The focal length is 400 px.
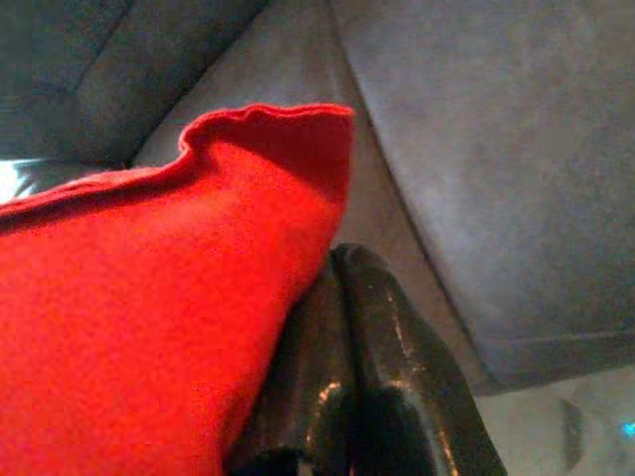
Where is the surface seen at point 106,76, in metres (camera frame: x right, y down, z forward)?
(-0.311, -0.229, 0.596)

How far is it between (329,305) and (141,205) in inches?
1.42

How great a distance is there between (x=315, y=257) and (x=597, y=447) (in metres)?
0.773

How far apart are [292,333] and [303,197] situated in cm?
2.6

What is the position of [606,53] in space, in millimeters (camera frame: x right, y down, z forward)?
(179, -108, 243)

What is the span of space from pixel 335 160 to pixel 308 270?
2.4cm

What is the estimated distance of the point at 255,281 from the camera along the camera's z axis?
6.2 cm

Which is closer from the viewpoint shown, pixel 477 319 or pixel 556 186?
pixel 556 186

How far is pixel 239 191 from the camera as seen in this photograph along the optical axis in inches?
2.78

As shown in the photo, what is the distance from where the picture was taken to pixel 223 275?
0.199 feet

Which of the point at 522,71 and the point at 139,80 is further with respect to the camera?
the point at 139,80

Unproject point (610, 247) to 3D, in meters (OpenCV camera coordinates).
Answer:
(0.185, 0.011, 0.247)

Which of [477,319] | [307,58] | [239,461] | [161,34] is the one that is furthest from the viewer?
[161,34]

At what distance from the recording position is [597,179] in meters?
0.247

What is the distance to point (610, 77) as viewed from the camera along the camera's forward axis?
24.1 cm

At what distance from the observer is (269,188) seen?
0.073 m

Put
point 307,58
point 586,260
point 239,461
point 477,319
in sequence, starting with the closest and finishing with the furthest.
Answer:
point 239,461
point 586,260
point 477,319
point 307,58

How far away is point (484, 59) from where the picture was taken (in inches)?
11.85

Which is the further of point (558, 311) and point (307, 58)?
point (307, 58)

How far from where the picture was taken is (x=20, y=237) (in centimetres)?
6.2

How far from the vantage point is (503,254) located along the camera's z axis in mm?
294

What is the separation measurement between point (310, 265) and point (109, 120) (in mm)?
698

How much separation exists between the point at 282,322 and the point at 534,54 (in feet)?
0.965
